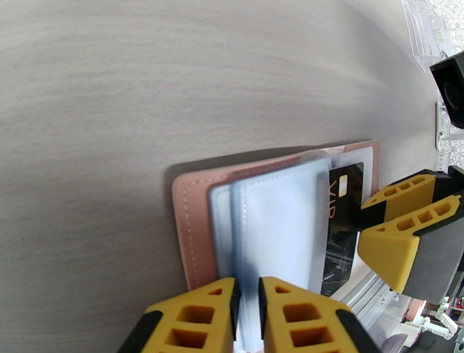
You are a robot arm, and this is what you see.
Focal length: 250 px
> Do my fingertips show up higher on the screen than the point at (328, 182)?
no
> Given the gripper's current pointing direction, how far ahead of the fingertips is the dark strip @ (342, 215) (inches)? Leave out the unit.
1.7
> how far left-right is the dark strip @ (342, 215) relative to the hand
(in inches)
right 2.2
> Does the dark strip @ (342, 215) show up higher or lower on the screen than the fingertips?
higher
